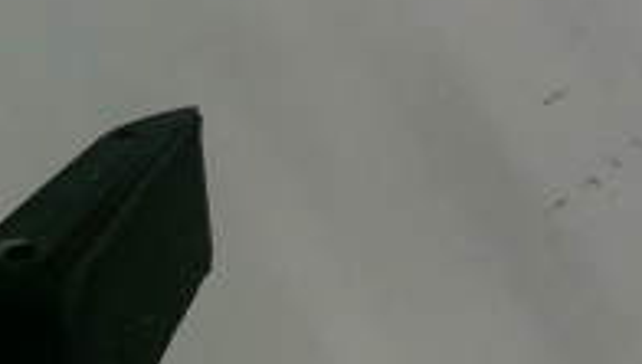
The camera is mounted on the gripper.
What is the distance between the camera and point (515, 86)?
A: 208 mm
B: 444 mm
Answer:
A
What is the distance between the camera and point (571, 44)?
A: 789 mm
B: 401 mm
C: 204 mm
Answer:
C
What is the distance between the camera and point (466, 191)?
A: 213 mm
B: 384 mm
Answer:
A
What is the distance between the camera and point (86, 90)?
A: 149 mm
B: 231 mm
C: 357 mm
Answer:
B
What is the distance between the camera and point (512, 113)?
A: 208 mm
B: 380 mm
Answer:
A
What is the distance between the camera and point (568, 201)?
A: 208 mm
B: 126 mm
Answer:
A
